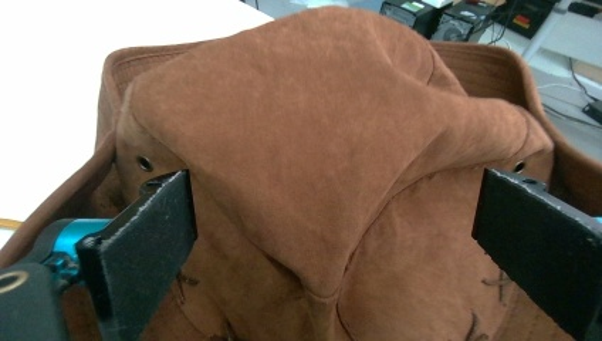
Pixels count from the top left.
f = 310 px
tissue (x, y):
not found
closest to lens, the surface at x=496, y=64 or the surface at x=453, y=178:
the surface at x=453, y=178
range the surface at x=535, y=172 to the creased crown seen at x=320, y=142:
13.1 cm
